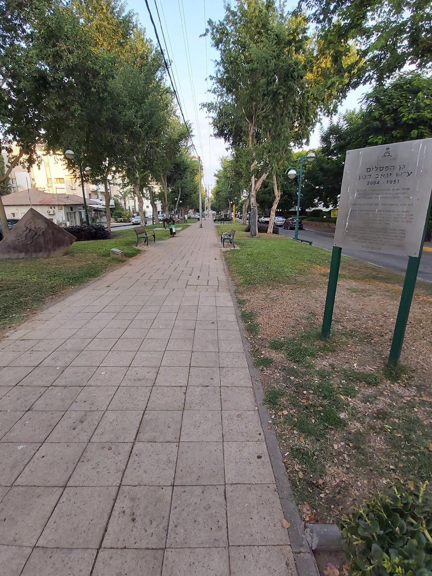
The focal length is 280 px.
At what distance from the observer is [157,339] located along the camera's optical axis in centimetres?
396

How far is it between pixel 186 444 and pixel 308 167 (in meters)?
29.2

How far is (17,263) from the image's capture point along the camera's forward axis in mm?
8773

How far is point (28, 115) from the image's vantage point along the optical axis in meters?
9.61

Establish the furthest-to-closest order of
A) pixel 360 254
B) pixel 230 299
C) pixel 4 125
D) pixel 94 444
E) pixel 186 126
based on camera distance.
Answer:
1. pixel 186 126
2. pixel 360 254
3. pixel 4 125
4. pixel 230 299
5. pixel 94 444

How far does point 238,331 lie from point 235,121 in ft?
59.2

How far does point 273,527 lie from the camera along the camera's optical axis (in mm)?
1698

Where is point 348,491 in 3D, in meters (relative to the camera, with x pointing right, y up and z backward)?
(0.84, -1.28, -1.88)

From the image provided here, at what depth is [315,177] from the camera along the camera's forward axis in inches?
1026

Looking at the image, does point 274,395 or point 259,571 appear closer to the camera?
point 259,571

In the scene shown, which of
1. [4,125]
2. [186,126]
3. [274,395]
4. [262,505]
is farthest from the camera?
[186,126]

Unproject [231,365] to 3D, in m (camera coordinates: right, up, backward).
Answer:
(0.18, -0.88, -3.34)

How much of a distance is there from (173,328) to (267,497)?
8.96ft

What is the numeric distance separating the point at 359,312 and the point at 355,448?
3046 mm

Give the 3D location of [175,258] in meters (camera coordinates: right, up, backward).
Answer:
(-1.49, 1.12, -10.41)

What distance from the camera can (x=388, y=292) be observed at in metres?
6.00

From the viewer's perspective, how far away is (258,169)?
1565 centimetres

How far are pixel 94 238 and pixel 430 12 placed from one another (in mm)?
17115

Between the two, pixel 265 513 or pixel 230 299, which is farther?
pixel 230 299

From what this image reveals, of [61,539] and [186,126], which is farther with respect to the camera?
[186,126]

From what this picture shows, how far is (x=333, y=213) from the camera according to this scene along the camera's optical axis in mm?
26019

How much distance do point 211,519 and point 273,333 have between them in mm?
2629

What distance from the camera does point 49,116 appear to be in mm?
9640
